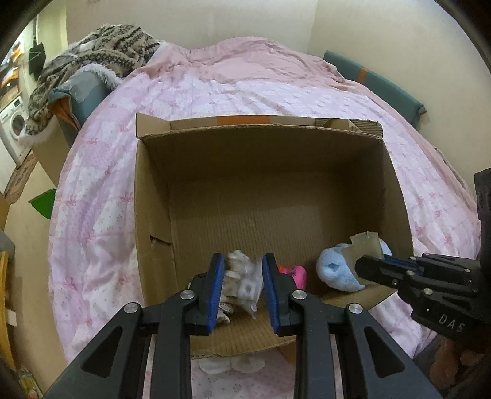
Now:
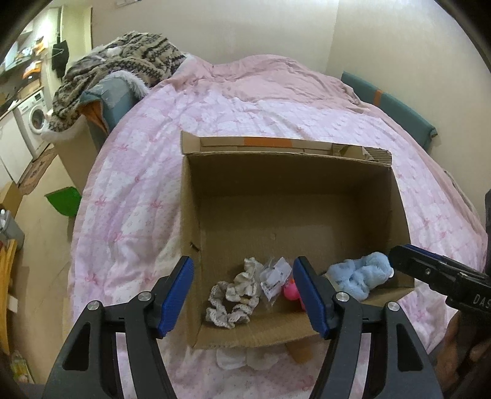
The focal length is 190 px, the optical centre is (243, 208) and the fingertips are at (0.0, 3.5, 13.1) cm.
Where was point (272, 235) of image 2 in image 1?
[251, 221]
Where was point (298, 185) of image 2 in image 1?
[277, 162]
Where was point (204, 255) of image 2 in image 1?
[176, 249]
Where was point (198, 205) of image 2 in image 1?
[165, 193]
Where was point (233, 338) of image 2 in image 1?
[208, 347]
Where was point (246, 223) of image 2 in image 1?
[221, 210]
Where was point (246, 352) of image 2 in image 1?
[229, 357]
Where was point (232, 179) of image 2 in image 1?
[198, 161]
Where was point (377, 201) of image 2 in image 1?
[368, 178]
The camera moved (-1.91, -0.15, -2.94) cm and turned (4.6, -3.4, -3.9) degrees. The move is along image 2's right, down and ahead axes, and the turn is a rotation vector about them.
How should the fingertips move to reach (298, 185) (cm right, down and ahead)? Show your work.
Same point in image 1: (277, 162)
Lens distortion: small
Corrected for the turn = (277, 162) rotated by (-4.6, 3.4, 3.9) degrees = (291, 180)
Shift in x = 291 - 298 = -7 px, too small to triangulate
Depth ≈ 25.9 cm
Right of the camera ≈ 7.8 cm
Down from the camera ≈ -3.3 cm
Offset = (right, down, depth) - fingertips = (7.8, -3.3, 25.9) - (0.0, 3.5, 13.1) = (7.8, -6.8, 12.8) cm
Between the fingers? no
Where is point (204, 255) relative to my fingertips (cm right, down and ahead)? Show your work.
Same point in image 1: (176, 249)
Lens distortion: too large to triangulate
Depth ≈ 24.5 cm
Right of the camera ≈ -5.3 cm
Down from the camera ≈ 6.2 cm
Offset = (right, down, depth) - fingertips = (-5.3, 6.2, 24.5) - (0.0, 3.5, 13.1) = (-5.3, 2.7, 11.4) cm
Between the fingers? no
